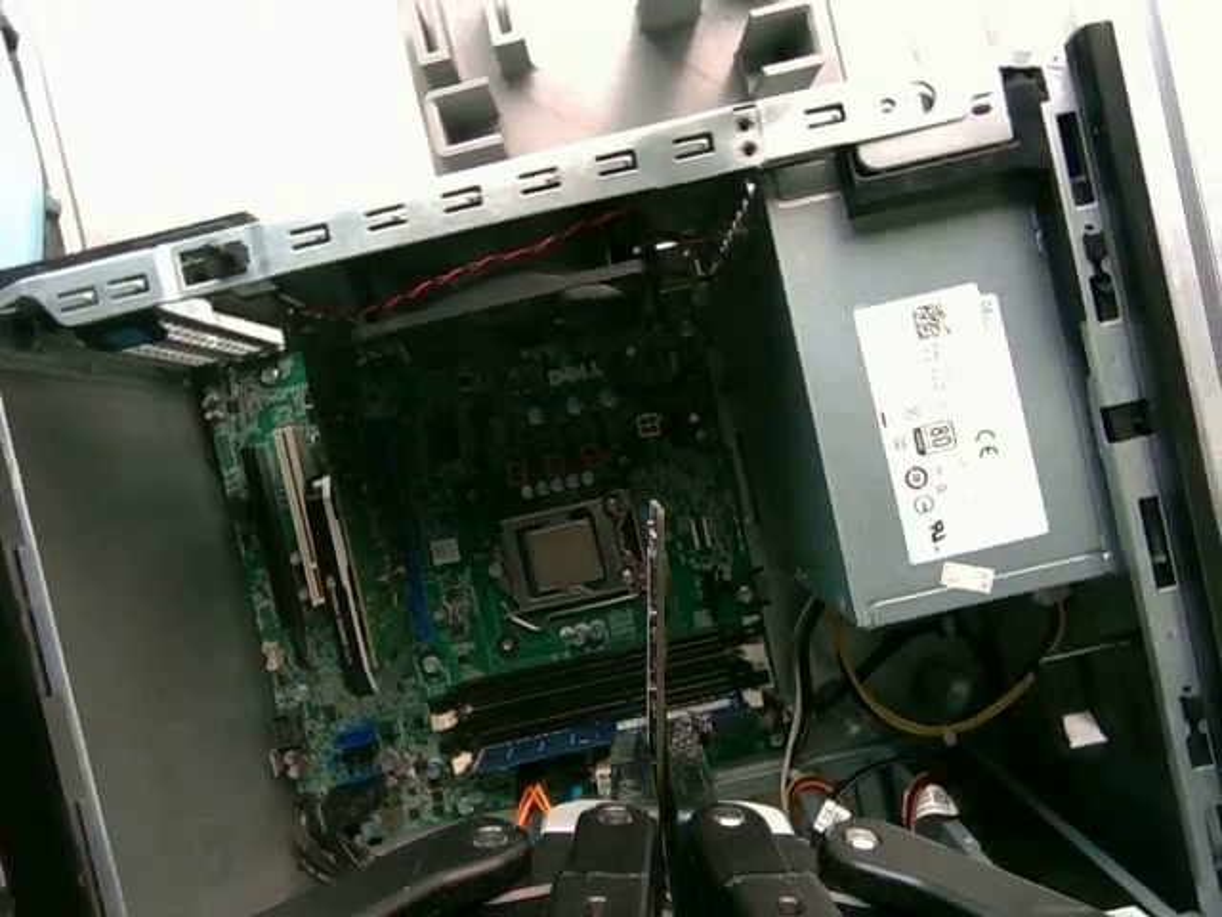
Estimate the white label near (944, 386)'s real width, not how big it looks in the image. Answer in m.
around 0.042 meters

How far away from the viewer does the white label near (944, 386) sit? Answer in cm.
around 22.4 centimeters

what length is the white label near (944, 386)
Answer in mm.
around 78 millimeters

